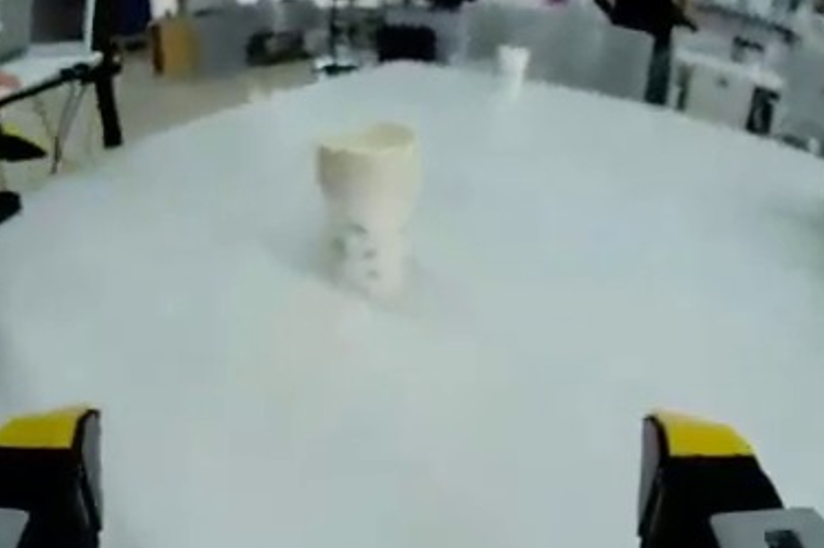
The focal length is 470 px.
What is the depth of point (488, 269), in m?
0.366
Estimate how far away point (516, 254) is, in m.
0.386
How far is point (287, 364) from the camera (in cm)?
27.5
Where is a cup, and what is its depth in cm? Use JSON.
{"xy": [369, 172], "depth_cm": 28.9}
